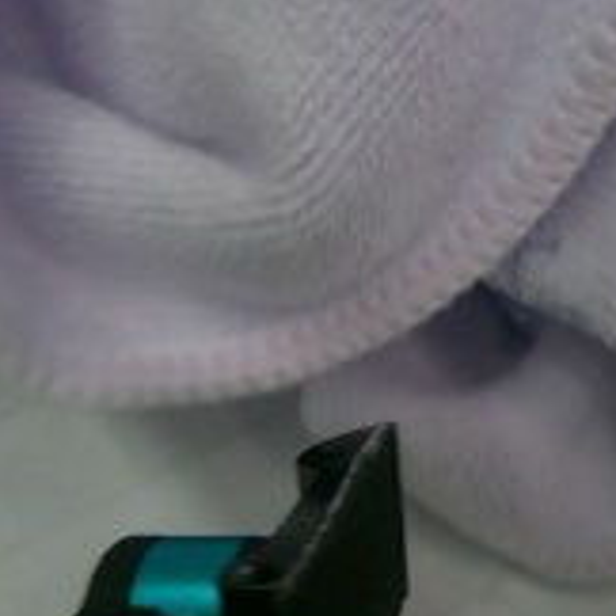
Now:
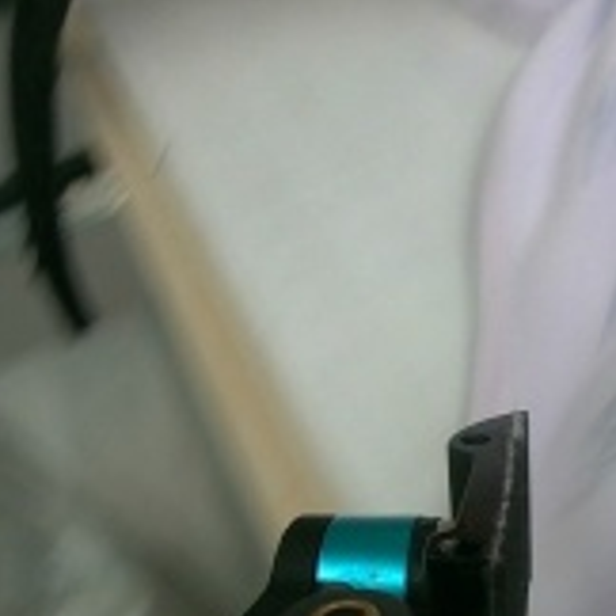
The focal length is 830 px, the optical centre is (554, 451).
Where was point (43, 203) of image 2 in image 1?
out of view
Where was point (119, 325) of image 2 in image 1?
out of view
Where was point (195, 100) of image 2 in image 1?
out of view
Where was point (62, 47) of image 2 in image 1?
out of view
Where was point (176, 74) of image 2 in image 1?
out of view
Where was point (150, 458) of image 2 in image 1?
out of view
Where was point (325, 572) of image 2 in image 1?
on the gripper
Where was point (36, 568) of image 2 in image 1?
out of view
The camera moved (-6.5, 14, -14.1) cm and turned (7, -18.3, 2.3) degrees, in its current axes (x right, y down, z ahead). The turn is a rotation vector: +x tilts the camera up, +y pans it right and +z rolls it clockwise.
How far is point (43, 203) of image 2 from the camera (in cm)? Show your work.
Same point in image 1: out of view, so can't triangulate
Depth by eye: about 39.5 cm
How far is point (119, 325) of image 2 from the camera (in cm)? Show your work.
Same point in image 1: out of view, so can't triangulate
Depth by eye: about 38.3 cm
